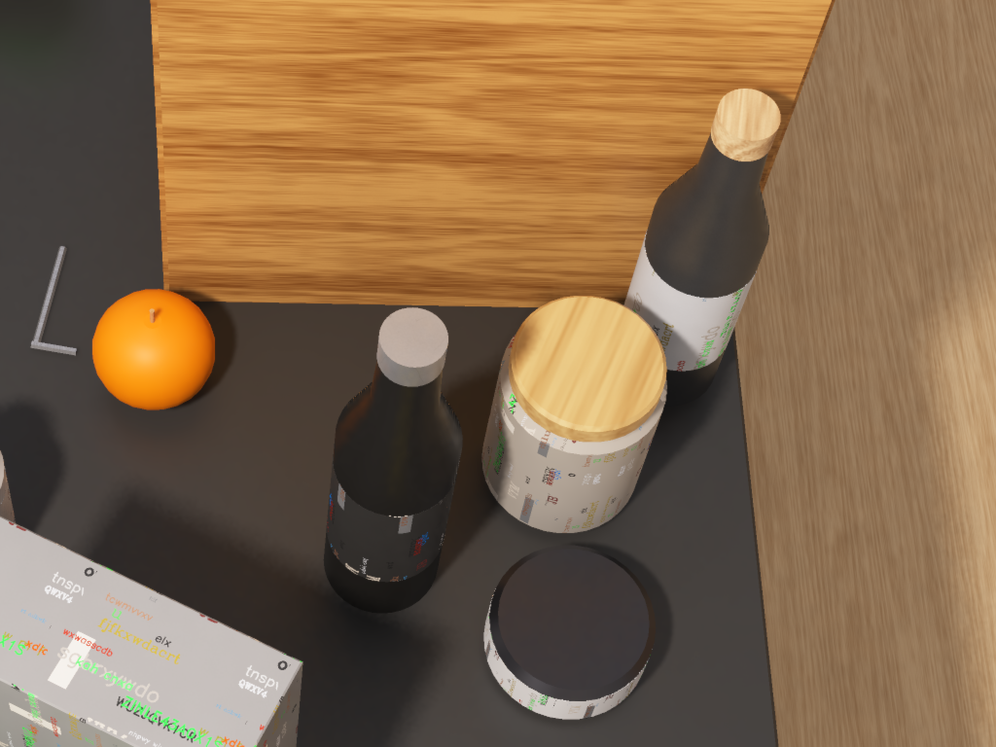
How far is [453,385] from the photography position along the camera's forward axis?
1.196m

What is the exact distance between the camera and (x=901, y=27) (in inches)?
87.10

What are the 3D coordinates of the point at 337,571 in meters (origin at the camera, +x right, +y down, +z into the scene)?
(-0.082, 0.101, 1.106)

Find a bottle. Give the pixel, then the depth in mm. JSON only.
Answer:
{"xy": [394, 471], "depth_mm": 995}

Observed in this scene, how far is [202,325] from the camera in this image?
114.1 cm

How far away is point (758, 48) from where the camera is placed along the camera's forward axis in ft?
3.373

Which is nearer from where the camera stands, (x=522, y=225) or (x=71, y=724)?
(x=71, y=724)

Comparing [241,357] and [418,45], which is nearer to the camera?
[418,45]

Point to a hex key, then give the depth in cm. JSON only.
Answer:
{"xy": [47, 307], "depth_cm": 118.8}

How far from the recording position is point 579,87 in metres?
1.049

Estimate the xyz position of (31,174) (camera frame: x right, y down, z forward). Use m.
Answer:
(-0.264, -0.113, 1.234)

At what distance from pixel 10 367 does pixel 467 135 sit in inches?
11.33

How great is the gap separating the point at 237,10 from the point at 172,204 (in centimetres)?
16.3

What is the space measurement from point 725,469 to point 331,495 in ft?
0.797

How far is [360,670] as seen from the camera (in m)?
1.108

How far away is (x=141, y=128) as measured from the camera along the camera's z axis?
1257 millimetres

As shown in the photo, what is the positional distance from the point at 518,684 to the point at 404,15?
336 millimetres

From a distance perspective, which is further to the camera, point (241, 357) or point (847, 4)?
point (847, 4)

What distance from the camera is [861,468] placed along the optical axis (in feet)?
6.409
